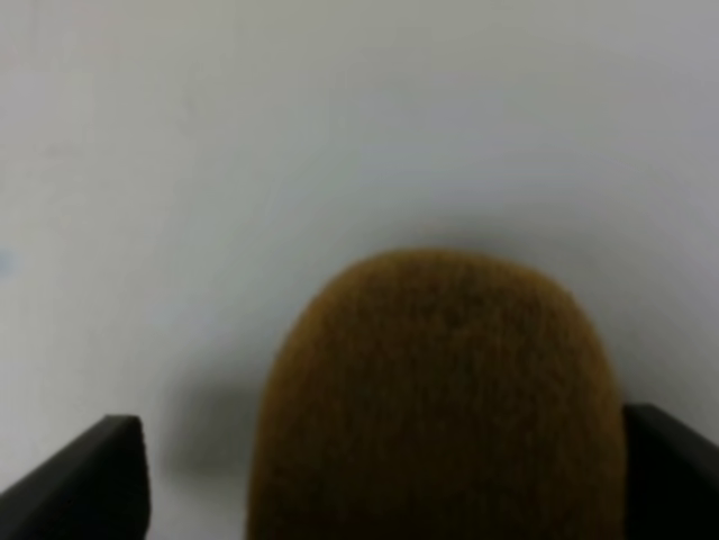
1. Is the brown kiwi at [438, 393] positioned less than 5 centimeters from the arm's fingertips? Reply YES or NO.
YES
